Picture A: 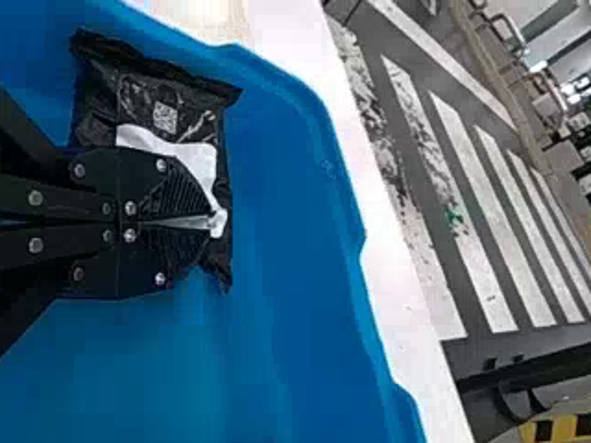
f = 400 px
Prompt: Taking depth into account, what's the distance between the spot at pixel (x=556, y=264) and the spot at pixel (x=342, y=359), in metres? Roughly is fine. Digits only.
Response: 4.5

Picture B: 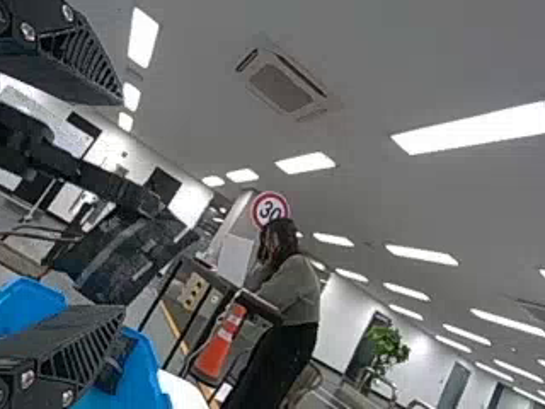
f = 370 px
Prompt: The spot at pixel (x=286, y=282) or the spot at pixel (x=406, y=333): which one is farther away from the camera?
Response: spot at pixel (x=406, y=333)

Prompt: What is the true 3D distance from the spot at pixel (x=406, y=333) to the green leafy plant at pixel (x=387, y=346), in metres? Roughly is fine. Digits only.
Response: 0.5

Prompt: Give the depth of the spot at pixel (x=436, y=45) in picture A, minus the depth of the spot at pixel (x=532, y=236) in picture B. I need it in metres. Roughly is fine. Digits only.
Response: 1.3

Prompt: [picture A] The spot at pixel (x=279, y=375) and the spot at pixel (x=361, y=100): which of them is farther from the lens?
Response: spot at pixel (x=361, y=100)

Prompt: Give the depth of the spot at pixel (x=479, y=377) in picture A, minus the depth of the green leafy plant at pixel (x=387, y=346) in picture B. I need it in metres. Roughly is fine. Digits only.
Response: -5.6

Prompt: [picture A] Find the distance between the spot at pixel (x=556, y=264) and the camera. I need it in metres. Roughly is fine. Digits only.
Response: 3.8

